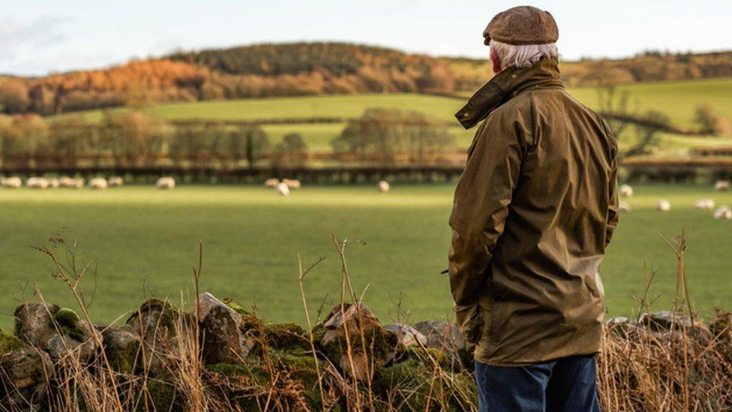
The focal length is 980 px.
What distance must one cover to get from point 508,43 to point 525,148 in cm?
35

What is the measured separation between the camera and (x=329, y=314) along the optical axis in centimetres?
475

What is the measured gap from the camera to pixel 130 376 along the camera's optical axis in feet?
12.8

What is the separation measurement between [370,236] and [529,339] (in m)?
15.6

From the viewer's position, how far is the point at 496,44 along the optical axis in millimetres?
2988

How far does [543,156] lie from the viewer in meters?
2.86

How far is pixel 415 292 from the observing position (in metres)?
11.3

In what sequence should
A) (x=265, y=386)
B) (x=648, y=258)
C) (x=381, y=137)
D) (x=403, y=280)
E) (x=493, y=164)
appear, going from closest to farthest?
(x=493, y=164)
(x=265, y=386)
(x=403, y=280)
(x=648, y=258)
(x=381, y=137)

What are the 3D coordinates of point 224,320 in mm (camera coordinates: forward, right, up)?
(4293, -616, -497)

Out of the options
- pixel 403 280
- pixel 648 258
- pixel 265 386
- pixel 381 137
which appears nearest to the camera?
pixel 265 386

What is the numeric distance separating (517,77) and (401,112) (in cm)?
7635

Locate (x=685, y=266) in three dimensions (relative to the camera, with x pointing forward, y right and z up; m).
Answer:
(14.09, 4.56, -0.86)

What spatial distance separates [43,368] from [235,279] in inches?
326

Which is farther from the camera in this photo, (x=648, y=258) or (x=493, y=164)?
(x=648, y=258)

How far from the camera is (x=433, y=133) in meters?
72.4

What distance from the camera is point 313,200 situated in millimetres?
30906

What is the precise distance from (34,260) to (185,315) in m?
11.1

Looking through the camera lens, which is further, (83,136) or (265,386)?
(83,136)

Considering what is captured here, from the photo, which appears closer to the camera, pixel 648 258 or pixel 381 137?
pixel 648 258

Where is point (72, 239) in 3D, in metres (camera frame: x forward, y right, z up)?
(18.25, -5.44, -0.61)

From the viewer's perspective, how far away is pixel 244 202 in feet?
98.7

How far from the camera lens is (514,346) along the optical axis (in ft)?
9.37

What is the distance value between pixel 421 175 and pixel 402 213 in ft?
74.4
